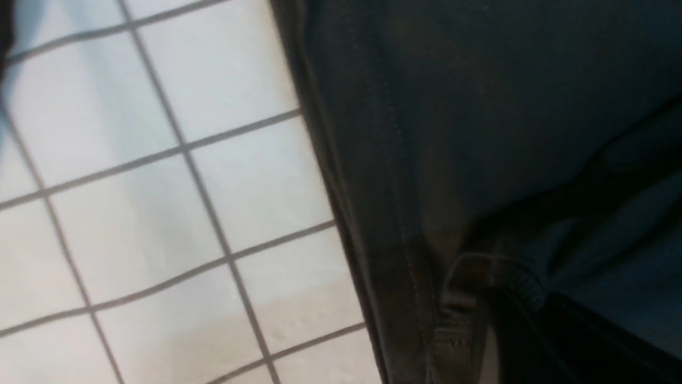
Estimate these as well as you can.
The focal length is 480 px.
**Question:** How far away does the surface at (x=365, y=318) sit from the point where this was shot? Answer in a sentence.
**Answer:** Looking through the camera, the surface at (x=365, y=318) is about 6.5 inches away.

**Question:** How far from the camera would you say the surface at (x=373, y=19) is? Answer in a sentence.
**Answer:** The surface at (x=373, y=19) lies at roughly 5.9 inches from the camera.

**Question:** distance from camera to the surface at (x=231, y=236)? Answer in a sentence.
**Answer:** The surface at (x=231, y=236) appears at a camera distance of 6.0 inches.

